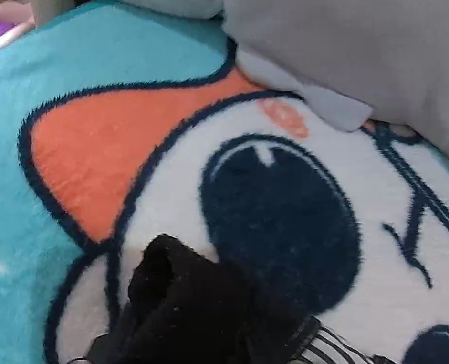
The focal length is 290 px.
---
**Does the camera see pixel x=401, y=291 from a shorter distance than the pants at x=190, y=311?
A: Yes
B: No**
B

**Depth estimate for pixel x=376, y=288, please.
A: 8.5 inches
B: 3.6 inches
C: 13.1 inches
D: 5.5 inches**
D

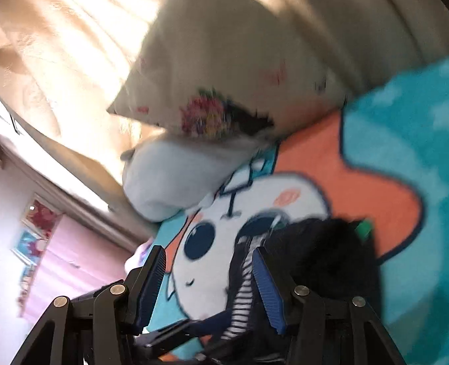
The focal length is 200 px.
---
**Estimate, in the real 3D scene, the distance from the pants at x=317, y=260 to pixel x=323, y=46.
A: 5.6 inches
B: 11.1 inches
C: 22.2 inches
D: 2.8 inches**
B

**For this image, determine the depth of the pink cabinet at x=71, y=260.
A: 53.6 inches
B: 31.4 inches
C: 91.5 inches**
A

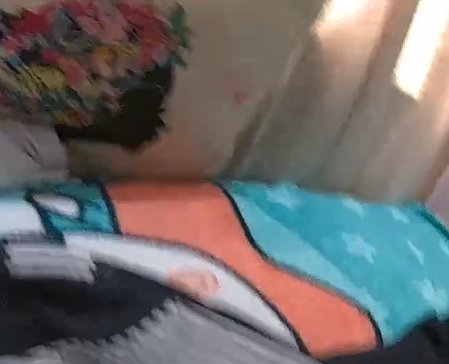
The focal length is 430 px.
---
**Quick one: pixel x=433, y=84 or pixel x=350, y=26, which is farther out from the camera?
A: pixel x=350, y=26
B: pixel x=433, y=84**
B

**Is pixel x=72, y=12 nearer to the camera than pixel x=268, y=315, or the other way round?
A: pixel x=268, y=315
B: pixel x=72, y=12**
B

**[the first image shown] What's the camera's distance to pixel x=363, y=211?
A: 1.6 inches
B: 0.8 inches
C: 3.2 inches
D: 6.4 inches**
D

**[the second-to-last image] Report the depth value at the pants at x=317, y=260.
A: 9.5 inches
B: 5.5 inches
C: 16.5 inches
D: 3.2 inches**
B

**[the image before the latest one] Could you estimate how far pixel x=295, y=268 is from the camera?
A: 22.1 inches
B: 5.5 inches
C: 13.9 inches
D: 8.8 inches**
B

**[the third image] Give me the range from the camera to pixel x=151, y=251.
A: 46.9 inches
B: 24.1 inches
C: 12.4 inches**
C

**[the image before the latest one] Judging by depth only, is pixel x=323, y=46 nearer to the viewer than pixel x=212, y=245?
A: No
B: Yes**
B

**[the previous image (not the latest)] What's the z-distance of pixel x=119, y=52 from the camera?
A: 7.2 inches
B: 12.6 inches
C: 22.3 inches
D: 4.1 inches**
B

